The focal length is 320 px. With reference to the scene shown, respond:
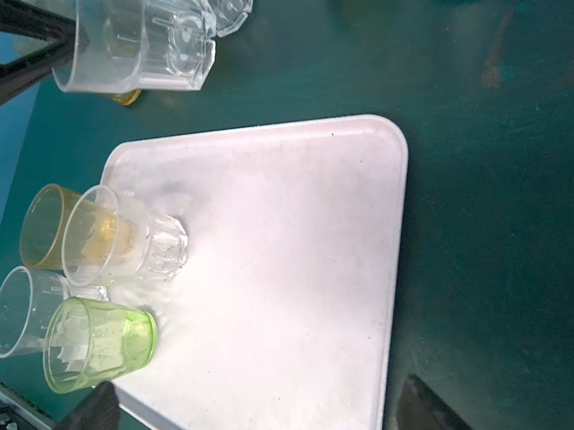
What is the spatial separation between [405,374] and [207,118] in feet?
0.975

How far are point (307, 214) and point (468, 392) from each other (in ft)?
0.490

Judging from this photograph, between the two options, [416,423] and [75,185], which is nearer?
[416,423]

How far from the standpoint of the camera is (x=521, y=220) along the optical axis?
0.210 metres

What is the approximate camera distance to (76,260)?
11.01 inches

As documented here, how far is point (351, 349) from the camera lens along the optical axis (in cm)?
23.2

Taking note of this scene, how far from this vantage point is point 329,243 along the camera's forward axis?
0.847 ft

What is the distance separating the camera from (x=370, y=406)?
21.9 cm

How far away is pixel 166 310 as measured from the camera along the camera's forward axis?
32.1 cm

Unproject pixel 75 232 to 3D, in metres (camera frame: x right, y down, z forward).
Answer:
(-0.204, 0.016, 0.287)

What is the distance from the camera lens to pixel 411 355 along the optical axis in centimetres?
21.8

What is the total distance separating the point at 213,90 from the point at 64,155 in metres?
0.329

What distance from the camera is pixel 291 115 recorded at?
12.12 inches

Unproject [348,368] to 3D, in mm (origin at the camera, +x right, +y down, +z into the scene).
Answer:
(41, 99, 231)

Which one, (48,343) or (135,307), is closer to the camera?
(48,343)

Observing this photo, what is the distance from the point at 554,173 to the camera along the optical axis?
20.8cm

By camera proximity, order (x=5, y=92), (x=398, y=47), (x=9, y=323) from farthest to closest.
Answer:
(x=9, y=323) > (x=398, y=47) > (x=5, y=92)

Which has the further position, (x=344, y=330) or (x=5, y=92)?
(x=344, y=330)

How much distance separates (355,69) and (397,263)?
159 millimetres

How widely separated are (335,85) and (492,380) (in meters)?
0.230

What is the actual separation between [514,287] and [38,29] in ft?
1.035

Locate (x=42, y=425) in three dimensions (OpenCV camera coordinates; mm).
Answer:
(-302, 244, 367)

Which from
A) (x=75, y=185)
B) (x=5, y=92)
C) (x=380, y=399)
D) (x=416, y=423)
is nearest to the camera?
(x=416, y=423)
